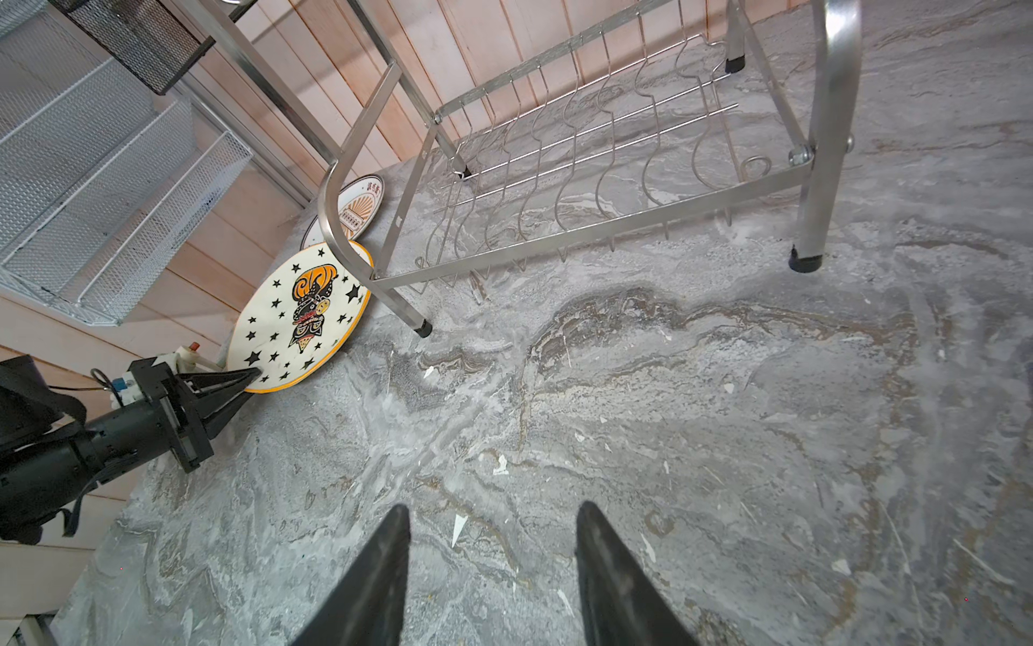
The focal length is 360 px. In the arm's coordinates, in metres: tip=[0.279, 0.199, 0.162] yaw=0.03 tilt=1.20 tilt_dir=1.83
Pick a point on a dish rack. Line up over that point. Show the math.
Dish rack: at (511, 211)
Spot straight below the gripper: (621, 572)
Error right in the picture ≈ -0.048 m
Error up in the picture ≈ 0.322 m
Picture right, in the arm's axes = (cos(yaw), sin(yaw)) = (cos(0.03), sin(0.03)) = (1.000, 0.030)
Picture up, in the arm's axes = (-sin(yaw), cos(yaw)) = (-0.030, 1.000)
Move = error right × picture right + error up × picture up = -0.048 × (1.000, 0.030) + 0.322 × (-0.030, 1.000) = (-0.058, 0.321) m
Target = tip + move = (0.279, 0.199) + (-0.058, 0.321) = (0.221, 0.520) m
Length of the move = √((-0.058)² + 0.321²) = 0.326 m
Lined up to begin with (within 0.02 m)? 0.326 ≥ 0.02, so no
